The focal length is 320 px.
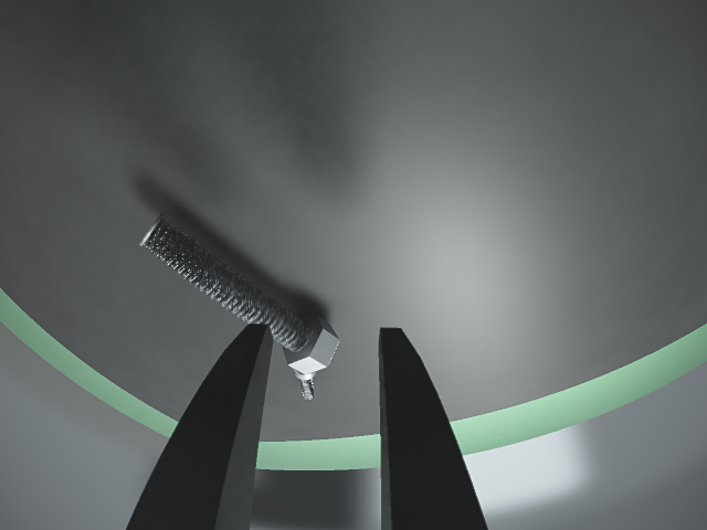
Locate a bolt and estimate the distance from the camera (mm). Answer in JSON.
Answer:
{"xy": [244, 298], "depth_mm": 123}

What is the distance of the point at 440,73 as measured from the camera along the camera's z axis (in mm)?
79

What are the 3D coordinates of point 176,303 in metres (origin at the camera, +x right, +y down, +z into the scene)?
(-0.097, 0.021, 0.154)

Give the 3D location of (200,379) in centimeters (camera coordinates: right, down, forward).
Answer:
(-12.1, 9.0, 22.0)

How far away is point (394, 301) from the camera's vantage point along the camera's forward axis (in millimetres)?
147

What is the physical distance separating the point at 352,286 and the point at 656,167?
150mm

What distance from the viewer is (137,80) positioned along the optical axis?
76mm

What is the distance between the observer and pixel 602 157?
9.0cm

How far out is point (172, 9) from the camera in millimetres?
62

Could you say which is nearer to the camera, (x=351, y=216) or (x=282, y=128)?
(x=282, y=128)

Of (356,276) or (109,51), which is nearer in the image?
(109,51)

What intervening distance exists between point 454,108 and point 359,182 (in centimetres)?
4.0

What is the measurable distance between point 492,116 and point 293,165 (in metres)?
0.067

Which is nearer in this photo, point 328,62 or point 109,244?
point 328,62

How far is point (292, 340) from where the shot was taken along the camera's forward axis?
5.41 inches

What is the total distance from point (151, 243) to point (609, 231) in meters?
0.194

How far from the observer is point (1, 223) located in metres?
0.115

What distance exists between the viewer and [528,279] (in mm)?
135
